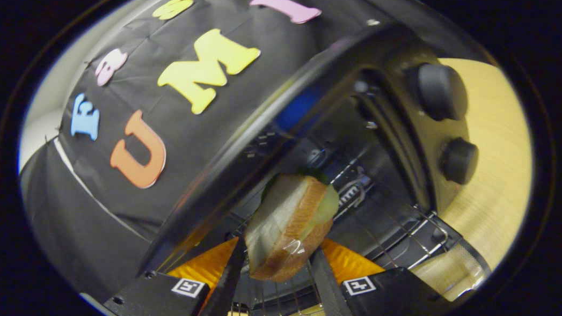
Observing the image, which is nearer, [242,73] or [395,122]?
[395,122]

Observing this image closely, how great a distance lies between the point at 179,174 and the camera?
0.566m

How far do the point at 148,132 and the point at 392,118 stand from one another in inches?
29.64

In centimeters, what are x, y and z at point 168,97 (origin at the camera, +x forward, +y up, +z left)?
(53.5, 28.7, 43.7)

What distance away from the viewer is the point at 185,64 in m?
0.519

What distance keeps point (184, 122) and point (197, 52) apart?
13.98 inches

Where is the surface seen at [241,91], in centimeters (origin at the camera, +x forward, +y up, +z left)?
(55.9, 27.3, 13.8)

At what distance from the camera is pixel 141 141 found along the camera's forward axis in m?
0.531

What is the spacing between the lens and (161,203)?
22.01 inches

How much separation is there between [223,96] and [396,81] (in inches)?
23.33

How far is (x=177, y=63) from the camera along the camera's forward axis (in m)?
0.512

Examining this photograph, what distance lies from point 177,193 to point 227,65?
1.941 ft

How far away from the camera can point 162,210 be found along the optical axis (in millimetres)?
560

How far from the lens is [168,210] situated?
1.855ft

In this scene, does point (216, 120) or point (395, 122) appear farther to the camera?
point (216, 120)

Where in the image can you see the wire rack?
[278, 302]

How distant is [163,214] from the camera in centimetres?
56.2
